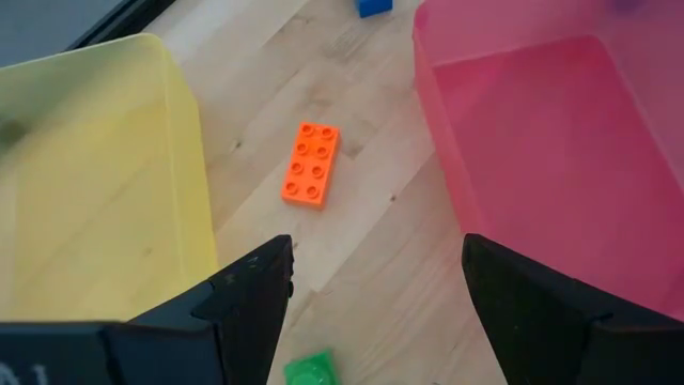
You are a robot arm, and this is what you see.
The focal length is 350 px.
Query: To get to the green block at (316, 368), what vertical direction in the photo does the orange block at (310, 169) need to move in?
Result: down
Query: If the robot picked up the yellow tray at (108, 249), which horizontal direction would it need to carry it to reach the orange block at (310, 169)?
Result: right
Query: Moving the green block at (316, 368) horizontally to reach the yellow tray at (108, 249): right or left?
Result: left
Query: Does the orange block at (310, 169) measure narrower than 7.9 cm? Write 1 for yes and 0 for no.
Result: 1
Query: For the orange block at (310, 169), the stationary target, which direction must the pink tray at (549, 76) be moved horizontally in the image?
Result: left
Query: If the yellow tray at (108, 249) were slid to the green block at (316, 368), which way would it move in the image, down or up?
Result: down
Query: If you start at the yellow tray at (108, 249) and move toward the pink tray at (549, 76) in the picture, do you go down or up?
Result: up
